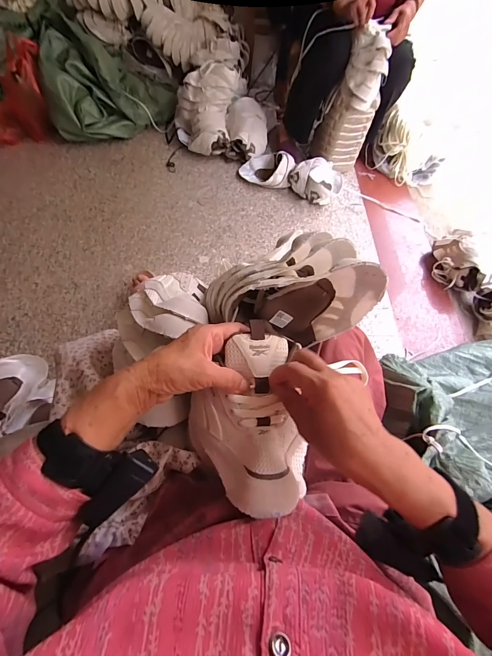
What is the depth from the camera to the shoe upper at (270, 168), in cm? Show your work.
Edge pixels: (238, 169), (293, 169)
True span across the line of sight ≈ 22.7 cm
Span in the image = 293 - 238 = 55 px
Focal length ≈ 310 px
Distance from the camera = focal length × true span / span in the image = 310 × 22.7 / 55 = 127.9 cm
